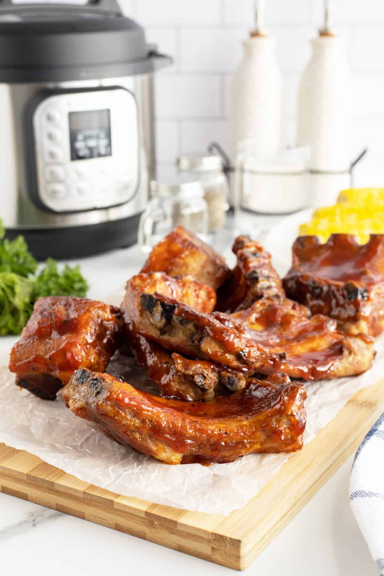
Physically, the glass spice jar at x=209, y=184 is about 8.3 centimetres in length.
To fit around the digital display screen, the fingers should spread 5.0 centimetres.
